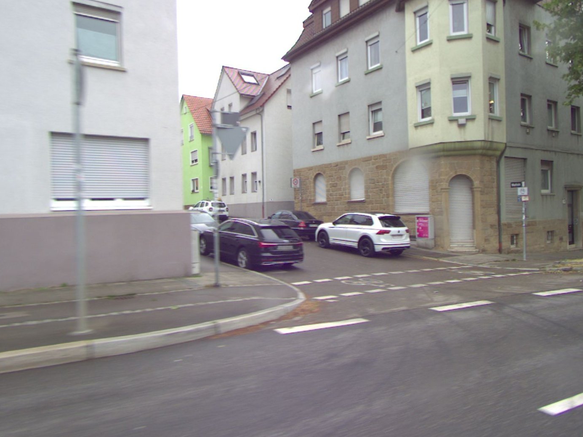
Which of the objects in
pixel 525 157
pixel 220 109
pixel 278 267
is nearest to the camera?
pixel 220 109

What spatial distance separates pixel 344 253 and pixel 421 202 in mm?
5424

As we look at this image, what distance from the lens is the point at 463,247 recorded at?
696 inches

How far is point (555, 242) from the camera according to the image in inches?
853

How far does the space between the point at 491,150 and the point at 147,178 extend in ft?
48.1

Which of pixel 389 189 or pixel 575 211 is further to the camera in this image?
pixel 575 211

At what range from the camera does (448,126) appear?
17.3 metres

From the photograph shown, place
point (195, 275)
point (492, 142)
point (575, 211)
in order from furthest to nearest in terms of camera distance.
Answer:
point (575, 211) > point (492, 142) > point (195, 275)

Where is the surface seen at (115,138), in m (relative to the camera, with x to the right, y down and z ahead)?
(-4.19, -1.83, 9.71)

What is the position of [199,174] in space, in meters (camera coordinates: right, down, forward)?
(-9.15, -4.15, 40.58)

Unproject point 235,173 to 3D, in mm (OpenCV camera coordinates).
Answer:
(-4665, -3587, 33858)

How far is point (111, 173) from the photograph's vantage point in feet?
31.7

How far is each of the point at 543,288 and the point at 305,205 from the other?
1802 centimetres

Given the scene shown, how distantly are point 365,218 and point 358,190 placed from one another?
6.33 m

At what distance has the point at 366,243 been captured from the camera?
16161mm

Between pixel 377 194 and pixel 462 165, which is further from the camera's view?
pixel 377 194

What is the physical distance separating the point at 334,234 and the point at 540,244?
10906 millimetres

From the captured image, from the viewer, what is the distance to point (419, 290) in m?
8.95

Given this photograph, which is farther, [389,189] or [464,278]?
[389,189]

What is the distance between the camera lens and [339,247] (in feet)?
57.4

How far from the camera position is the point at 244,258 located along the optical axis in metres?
12.8

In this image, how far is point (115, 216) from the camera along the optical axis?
31.0 ft

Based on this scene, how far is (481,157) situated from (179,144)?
13.4 metres
